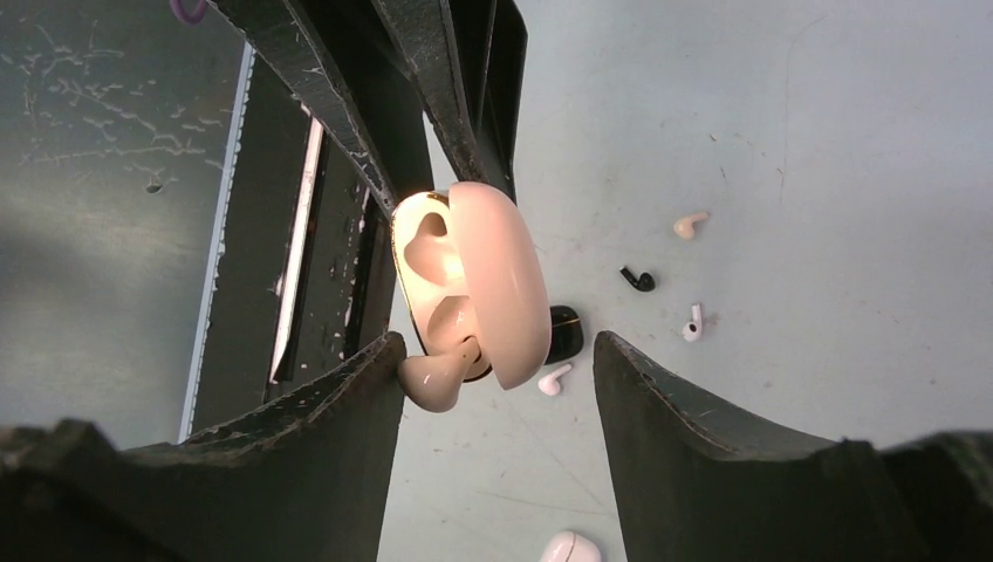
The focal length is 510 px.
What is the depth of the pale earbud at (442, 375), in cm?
13.2
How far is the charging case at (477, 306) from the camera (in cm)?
12.1
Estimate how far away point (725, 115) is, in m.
0.425
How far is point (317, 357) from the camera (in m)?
0.425
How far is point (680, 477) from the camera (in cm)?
7.7
